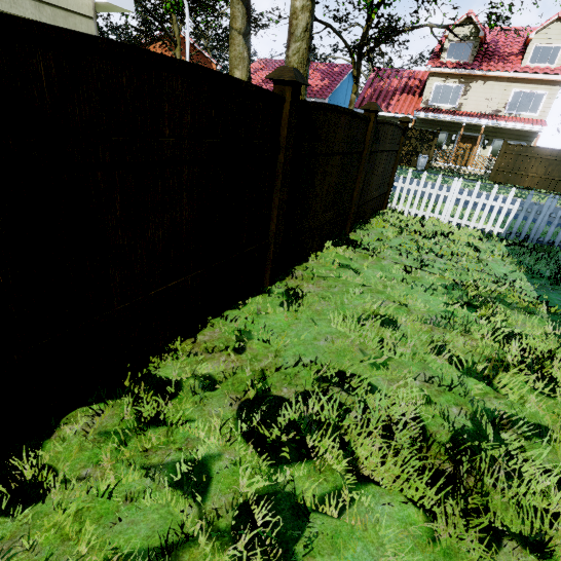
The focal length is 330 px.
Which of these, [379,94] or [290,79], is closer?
[290,79]

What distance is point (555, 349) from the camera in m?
3.34

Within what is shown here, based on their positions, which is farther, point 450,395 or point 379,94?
point 379,94

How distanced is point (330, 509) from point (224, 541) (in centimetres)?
57

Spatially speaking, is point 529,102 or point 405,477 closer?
point 405,477

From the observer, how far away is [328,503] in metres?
1.73

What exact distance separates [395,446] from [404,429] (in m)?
0.13

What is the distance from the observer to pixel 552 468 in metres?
2.13

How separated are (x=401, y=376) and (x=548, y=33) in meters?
28.4

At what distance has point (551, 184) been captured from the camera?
64.6 ft

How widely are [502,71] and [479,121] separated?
338 cm

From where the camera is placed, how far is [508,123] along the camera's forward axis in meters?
21.3

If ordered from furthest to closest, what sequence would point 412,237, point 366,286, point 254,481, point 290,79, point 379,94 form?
point 379,94
point 412,237
point 366,286
point 290,79
point 254,481

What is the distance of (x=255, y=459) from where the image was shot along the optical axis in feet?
6.35

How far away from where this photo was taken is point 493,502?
1.88 meters

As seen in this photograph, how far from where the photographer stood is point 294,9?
6.33 metres

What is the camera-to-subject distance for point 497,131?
2324cm

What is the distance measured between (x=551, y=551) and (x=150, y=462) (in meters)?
2.17

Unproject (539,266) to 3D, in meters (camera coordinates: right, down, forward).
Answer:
(4.83, -0.24, 6.11)

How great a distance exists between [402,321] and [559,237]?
6.57 m

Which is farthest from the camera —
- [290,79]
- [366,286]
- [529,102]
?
[529,102]

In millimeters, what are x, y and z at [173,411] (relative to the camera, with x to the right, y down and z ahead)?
(-732, 897, 2204)

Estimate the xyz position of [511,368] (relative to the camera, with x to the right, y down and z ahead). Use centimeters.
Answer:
(211, 82, 297)
